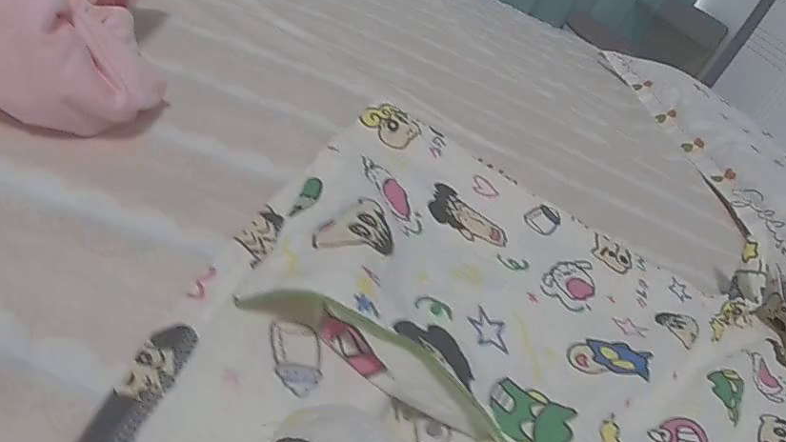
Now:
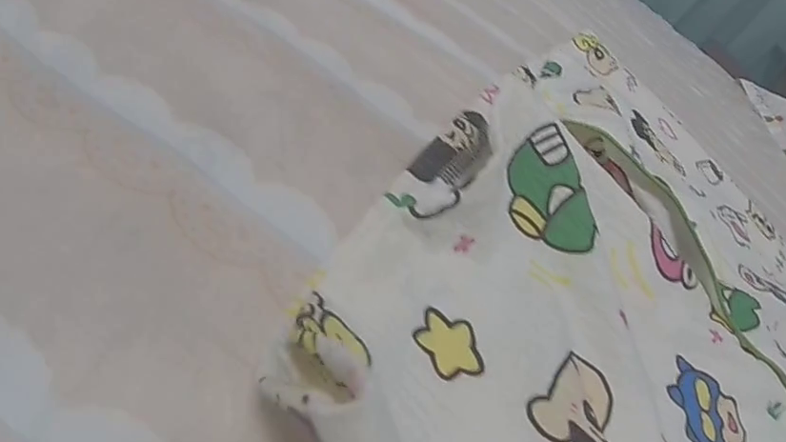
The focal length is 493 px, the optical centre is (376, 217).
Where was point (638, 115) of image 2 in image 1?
[443, 188]
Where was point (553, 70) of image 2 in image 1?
[310, 194]
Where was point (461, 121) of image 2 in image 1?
[147, 352]
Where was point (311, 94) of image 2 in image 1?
out of view
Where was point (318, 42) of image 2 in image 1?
out of view
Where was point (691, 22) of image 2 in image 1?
out of view
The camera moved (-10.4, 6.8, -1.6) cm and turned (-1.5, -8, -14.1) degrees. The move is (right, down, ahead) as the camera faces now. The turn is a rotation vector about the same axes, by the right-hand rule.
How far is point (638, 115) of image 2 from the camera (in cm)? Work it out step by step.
In image 1: (443, 188)
Lens distortion: too large to triangulate
Estimated depth ≈ 34.8 cm
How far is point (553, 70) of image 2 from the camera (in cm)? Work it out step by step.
In image 1: (310, 194)
Lens distortion: too large to triangulate
Estimated depth ≈ 29.0 cm
